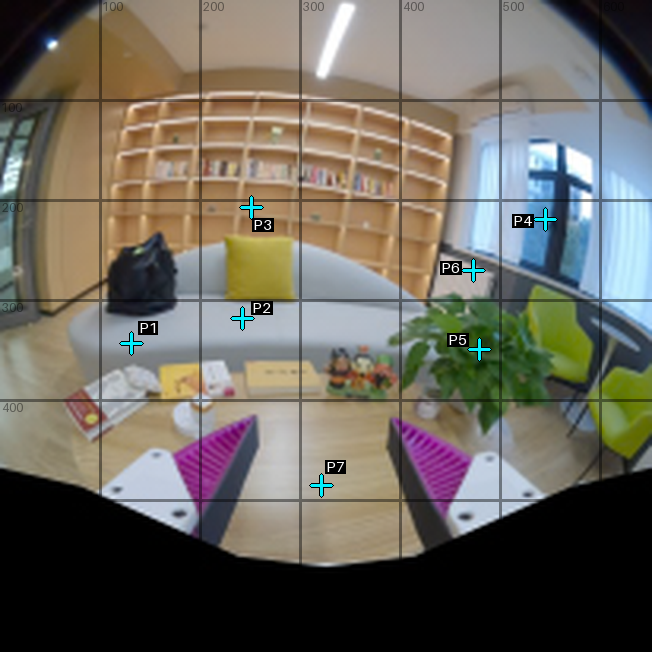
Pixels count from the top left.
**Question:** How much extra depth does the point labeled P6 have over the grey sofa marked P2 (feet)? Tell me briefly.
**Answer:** It's 4.1 ft deeper.

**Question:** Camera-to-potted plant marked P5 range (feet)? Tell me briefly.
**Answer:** It's roughly 1.9 ft from the lens.

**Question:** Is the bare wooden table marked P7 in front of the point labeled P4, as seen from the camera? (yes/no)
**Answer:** yes

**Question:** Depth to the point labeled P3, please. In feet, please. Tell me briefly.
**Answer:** About 8.9 ft from the camera.

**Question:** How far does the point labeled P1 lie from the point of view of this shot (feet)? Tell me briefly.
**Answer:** Around 2.9 ft.

